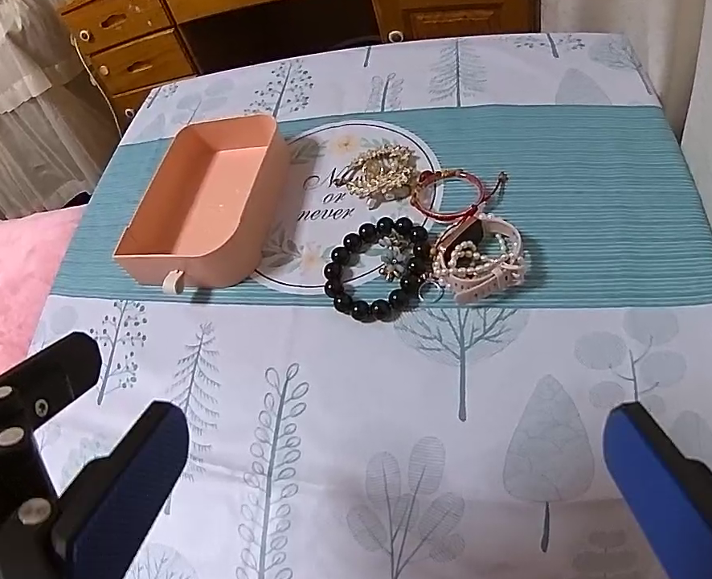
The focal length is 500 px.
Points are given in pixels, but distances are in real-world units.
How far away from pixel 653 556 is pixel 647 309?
18.0 centimetres

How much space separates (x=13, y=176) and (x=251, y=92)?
1.413 metres

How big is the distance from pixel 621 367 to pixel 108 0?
4.289ft

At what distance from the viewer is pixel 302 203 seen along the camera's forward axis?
1.495ft

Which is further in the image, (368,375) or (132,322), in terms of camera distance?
(132,322)

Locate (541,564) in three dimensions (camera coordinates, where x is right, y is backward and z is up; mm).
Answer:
(111, -256, -173)

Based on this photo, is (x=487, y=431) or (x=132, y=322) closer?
(x=487, y=431)

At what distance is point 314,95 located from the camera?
21.36 inches

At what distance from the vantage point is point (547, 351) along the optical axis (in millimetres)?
326

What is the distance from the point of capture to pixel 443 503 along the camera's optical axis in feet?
0.964

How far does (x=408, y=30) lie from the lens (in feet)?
3.214

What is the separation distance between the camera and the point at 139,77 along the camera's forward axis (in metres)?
1.181

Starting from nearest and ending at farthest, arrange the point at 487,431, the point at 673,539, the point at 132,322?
the point at 673,539 < the point at 487,431 < the point at 132,322

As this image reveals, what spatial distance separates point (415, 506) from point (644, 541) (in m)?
0.153

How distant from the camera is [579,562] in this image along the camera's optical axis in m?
0.249

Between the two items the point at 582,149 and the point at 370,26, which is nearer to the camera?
the point at 582,149

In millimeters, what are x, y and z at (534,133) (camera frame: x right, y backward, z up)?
(169, -432, 148)

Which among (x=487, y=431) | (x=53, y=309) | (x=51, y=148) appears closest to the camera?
(x=487, y=431)

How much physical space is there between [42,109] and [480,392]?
1.470 meters

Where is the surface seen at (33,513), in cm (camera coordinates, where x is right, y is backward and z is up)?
(-6.0, -6.9, -4.1)

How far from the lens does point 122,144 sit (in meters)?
0.604

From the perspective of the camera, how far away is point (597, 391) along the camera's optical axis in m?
0.302

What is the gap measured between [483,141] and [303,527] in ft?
1.202
